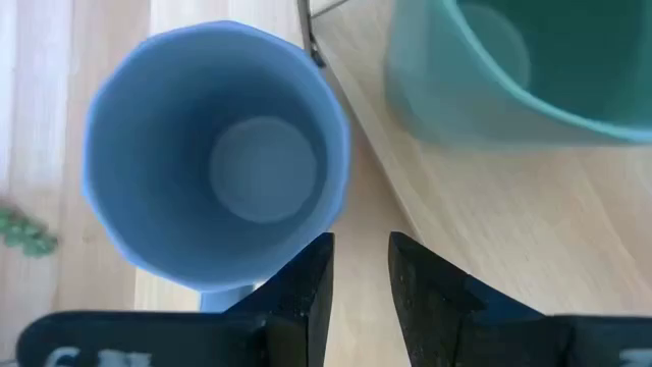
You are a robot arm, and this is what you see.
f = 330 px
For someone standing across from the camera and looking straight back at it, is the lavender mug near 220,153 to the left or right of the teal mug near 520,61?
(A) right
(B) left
A
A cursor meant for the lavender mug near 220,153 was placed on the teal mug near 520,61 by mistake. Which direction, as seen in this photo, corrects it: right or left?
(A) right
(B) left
B
